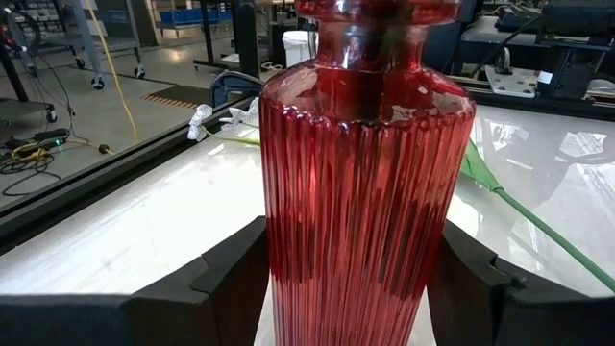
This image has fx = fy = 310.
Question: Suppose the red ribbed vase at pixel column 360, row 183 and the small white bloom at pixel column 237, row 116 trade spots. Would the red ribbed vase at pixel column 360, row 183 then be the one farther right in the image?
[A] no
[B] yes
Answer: [A] no

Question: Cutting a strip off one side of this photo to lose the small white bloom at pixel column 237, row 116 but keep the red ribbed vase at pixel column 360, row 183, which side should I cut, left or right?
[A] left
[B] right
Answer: [A] left

